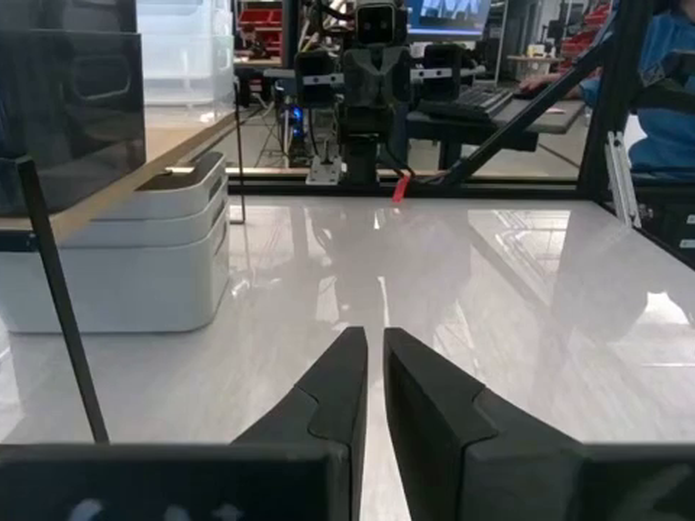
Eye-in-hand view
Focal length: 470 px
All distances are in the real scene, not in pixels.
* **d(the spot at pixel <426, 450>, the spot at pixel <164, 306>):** 33 centimeters
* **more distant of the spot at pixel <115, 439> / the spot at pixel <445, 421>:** the spot at pixel <115, 439>
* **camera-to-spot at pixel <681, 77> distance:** 66 centimeters
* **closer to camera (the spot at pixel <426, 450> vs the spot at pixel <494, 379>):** the spot at pixel <426, 450>
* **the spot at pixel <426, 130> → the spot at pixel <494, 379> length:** 52 centimeters
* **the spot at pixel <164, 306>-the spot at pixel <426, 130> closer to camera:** the spot at pixel <164, 306>
